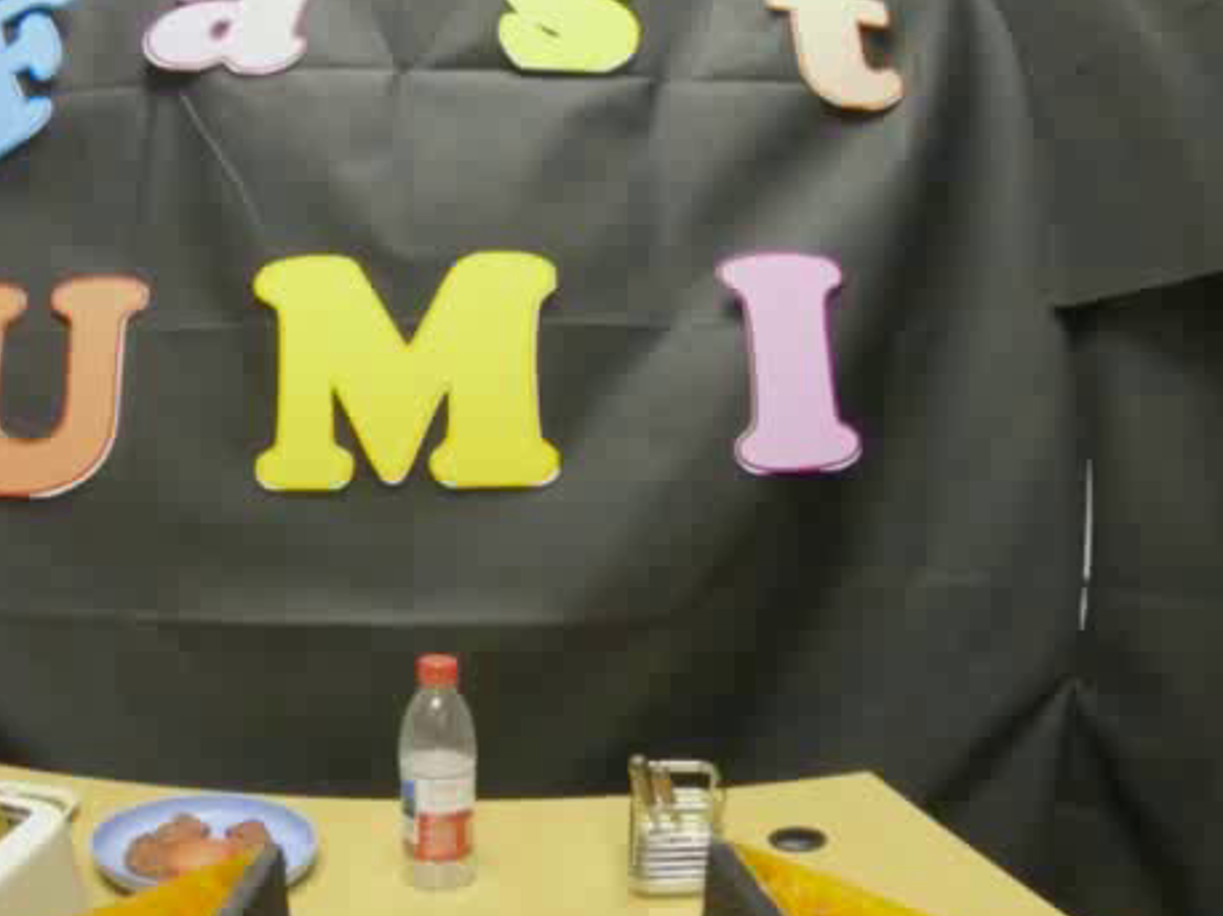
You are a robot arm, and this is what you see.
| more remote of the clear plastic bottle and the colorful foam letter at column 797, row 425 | The colorful foam letter. |
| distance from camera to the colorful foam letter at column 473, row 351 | 100.1cm. |
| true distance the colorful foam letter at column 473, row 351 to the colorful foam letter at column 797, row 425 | 40.2cm. |
